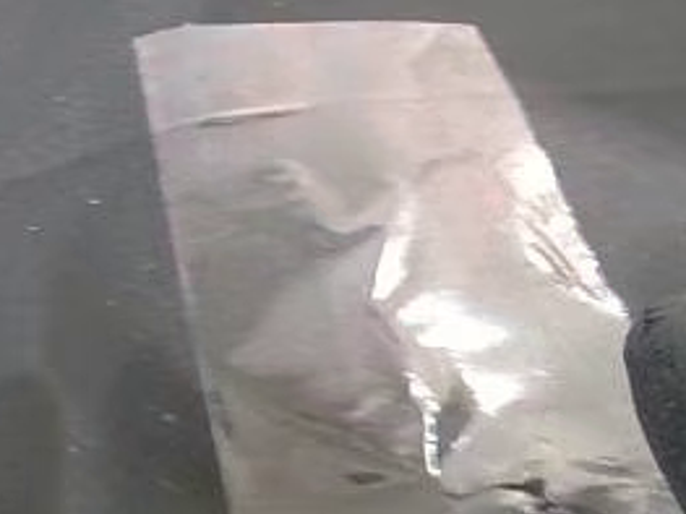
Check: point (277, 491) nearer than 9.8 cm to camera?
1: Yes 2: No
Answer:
2
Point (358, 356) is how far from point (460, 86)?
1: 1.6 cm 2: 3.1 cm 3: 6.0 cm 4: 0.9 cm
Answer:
3
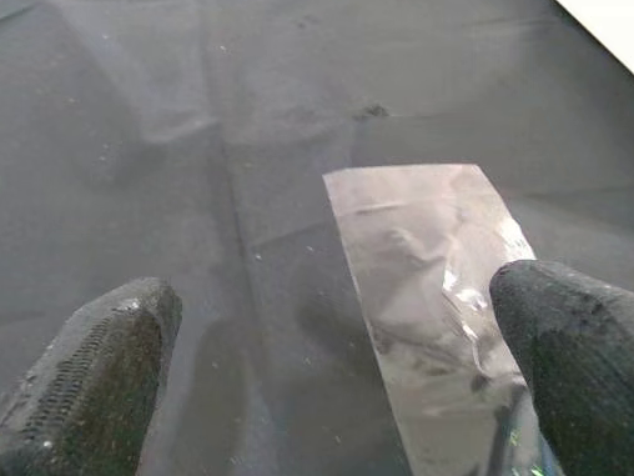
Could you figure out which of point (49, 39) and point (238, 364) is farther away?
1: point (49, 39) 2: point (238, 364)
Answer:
1
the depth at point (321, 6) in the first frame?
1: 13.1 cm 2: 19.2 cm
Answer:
2
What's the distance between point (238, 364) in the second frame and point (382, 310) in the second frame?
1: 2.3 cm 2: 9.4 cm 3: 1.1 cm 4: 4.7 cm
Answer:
4
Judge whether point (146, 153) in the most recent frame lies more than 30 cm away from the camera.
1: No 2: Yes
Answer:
1
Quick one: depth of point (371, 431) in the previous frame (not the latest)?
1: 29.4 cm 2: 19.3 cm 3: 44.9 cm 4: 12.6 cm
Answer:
4
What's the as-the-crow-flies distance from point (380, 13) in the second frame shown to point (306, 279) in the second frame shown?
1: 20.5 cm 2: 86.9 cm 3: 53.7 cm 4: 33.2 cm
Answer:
1
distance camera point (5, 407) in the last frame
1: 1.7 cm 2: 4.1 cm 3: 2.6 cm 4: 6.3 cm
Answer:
4
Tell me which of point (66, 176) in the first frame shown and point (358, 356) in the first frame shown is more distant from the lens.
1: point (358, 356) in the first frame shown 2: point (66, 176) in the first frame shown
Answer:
2
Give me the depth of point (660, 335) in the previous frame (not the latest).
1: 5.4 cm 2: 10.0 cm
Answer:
2
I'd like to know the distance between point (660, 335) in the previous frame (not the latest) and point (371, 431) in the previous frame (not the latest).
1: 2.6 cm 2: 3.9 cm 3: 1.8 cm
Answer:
2
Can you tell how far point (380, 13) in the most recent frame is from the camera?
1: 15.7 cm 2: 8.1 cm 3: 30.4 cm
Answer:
3
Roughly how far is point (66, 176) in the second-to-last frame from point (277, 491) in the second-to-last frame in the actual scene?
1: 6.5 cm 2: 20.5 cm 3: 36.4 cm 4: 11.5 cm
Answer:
1
